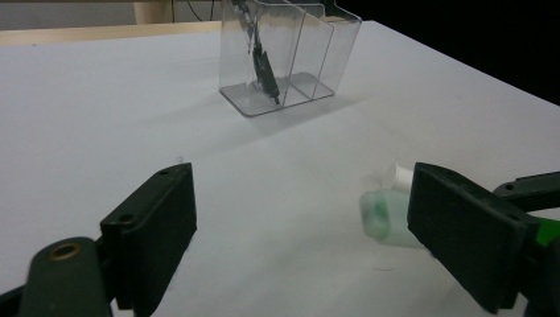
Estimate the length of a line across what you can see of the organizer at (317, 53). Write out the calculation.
Actual size ~ 13.3 cm
Edge pixels: (219, 58), (348, 58)
Size in pixels = 348 - 219 = 129 px
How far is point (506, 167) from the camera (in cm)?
29.1
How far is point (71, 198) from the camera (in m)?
0.17
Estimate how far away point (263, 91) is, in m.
0.26
